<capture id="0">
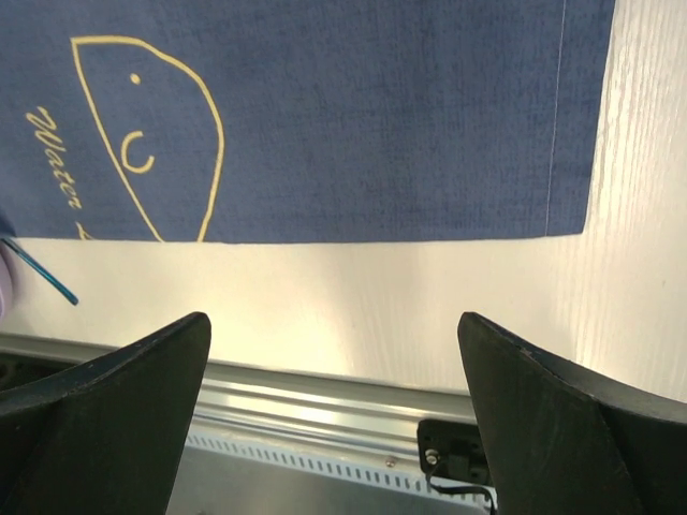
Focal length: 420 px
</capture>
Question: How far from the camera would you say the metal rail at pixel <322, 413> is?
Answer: 41.6 centimetres

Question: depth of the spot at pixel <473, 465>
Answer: 37.5 centimetres

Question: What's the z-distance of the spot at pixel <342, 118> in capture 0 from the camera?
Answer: 25.4 centimetres

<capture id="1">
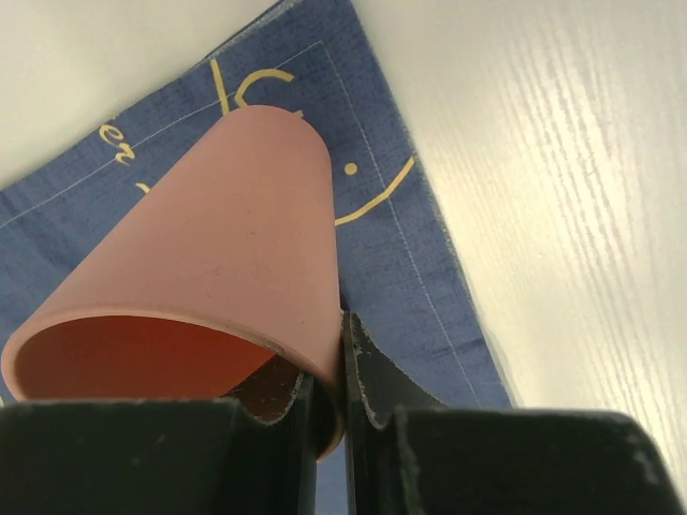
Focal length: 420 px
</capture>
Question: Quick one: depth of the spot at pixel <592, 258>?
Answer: 22.6 centimetres

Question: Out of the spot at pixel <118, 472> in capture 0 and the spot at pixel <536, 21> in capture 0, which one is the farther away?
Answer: the spot at pixel <536, 21> in capture 0

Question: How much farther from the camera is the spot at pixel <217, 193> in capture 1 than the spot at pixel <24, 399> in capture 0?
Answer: 5.5 centimetres

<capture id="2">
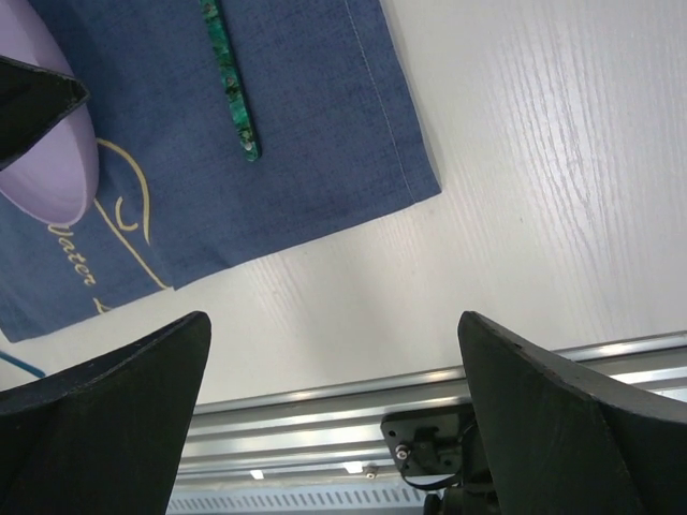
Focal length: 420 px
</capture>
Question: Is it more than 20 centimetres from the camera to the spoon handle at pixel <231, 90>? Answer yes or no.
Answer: yes

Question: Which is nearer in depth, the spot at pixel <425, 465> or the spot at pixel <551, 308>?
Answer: the spot at pixel <551, 308>

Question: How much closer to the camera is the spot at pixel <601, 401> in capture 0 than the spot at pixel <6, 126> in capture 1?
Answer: 19.0 centimetres

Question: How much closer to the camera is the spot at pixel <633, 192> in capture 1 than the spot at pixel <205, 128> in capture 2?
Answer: 11.1 centimetres

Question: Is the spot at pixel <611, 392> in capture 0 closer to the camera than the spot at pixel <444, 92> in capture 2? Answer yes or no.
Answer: yes

